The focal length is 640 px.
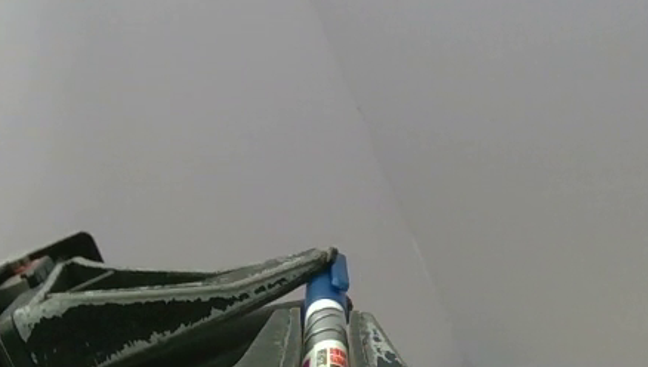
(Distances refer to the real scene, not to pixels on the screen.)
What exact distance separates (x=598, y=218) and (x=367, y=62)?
1.063 feet

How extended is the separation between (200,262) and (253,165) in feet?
0.42

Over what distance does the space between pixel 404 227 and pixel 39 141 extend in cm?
45.3

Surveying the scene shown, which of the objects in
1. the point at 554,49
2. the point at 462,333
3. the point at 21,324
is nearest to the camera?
the point at 21,324

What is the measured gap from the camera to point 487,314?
810 millimetres

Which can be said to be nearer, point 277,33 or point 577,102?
point 577,102

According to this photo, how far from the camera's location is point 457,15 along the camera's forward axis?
0.67 metres

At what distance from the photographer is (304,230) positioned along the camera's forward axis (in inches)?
29.72

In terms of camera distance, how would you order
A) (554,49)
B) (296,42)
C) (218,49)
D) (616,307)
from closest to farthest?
1. (554,49)
2. (616,307)
3. (218,49)
4. (296,42)

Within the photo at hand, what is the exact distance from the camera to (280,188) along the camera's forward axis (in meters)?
0.74

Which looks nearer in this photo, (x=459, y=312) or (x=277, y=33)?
(x=277, y=33)

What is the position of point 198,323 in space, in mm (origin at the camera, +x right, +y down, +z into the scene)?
(-33, 37, 169)

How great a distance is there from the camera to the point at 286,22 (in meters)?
0.78

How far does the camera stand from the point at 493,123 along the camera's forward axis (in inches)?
26.94

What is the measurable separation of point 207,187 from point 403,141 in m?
0.25

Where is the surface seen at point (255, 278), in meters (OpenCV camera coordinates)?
(-0.019, 0.026, 0.176)

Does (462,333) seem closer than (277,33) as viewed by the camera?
No

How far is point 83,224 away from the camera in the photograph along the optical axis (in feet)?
2.02

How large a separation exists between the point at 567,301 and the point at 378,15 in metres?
0.39

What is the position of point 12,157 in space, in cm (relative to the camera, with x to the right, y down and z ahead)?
(-28.4, -2.3, 59.1)

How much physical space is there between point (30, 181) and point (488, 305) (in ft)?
1.78

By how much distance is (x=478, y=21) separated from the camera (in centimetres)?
65.1

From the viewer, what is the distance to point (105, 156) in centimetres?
63.9
